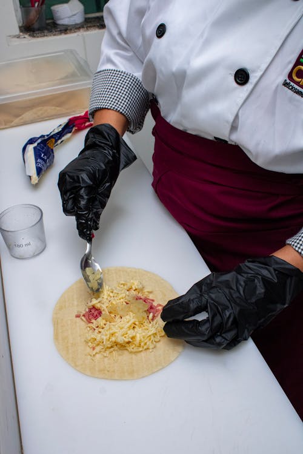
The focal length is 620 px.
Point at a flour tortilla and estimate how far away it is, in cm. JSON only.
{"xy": [117, 359], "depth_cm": 83.8}
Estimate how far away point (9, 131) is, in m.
1.28
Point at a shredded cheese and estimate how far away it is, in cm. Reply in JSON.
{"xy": [122, 319], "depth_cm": 87.5}
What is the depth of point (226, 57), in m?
0.86
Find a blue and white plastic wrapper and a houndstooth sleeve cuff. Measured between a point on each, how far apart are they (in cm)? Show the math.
Blue and white plastic wrapper: at (47, 144), depth: about 115.6 cm
Houndstooth sleeve cuff: at (120, 96), depth: about 106.2 cm
Gap across the image: about 15.8 cm
Depth gap = 115.6 - 106.2 = 9.4 cm
Straight-line distance = sqrt(gap across the image^2 + depth gap^2) = sqrt(15.8^2 + 9.4^2) = 18.4 cm
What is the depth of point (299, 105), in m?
0.82
